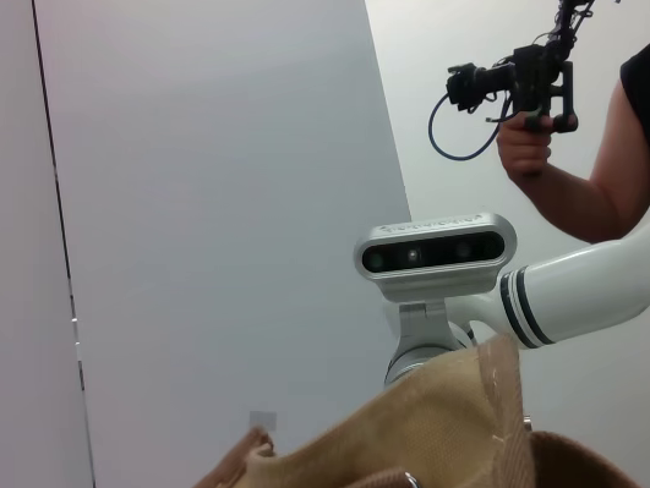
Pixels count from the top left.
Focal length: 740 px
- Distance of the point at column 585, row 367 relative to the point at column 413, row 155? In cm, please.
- Roughly 104 centimeters in a straight line.
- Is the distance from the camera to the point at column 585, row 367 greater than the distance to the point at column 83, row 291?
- yep
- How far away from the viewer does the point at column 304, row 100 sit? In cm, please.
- About 85 centimeters.
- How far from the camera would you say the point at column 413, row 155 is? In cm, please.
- About 293 centimeters.
